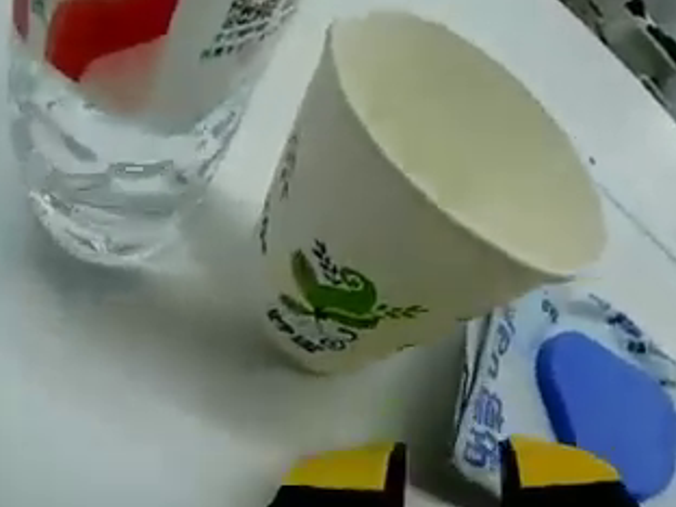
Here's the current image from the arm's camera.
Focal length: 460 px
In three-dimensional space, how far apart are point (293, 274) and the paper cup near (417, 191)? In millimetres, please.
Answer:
43
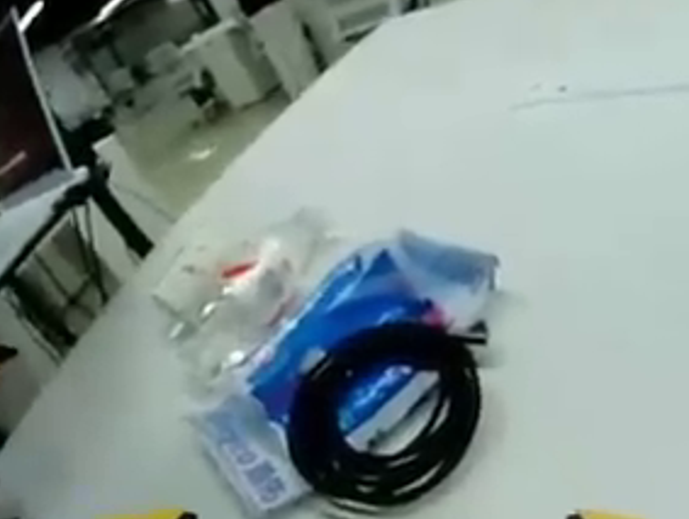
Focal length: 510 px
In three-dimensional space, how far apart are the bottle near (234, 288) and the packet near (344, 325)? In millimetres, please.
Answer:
106
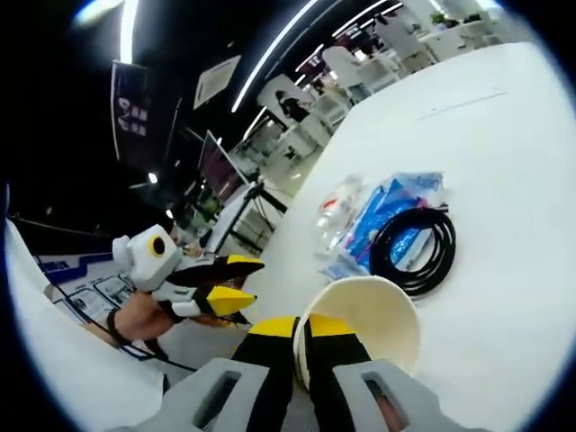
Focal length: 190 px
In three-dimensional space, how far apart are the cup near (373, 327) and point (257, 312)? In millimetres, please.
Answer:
350
